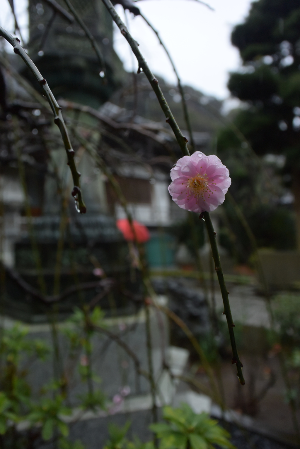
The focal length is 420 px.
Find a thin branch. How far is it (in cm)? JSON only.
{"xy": [223, 293], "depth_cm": 17.0}
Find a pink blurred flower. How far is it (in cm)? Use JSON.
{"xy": [199, 182], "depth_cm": 18.6}
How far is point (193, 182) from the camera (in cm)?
18.6
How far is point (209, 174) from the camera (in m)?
0.19
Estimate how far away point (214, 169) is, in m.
0.19
